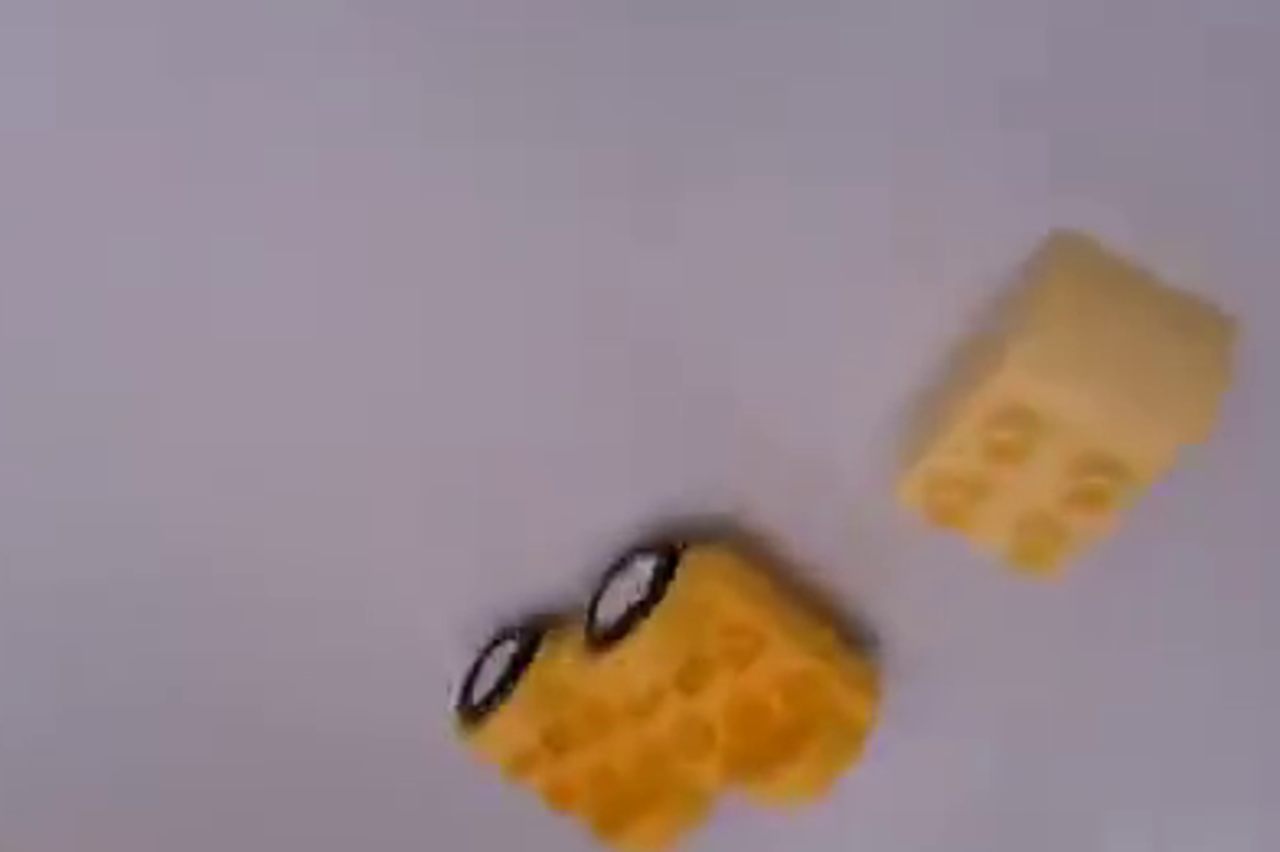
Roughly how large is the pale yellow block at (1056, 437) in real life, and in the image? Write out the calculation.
Real span ≈ 4.9 cm
Endpoints: (987, 549), (1156, 278)
Apparent span = √((1156 − 987)² + (549 − 278)²) = 319 px
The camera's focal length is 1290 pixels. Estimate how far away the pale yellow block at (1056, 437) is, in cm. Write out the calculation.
Distance from the camera = focal length × real span / apparent span = 1290 × 4.9 / 319 = 19.8 cm
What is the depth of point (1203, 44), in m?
0.167
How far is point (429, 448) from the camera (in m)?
0.263
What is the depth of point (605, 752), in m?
0.276
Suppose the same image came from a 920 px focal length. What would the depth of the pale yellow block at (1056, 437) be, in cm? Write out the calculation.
Distance from the camera = focal length × real span / apparent span = 920 × 4.9 / 319 = 14.1 cm
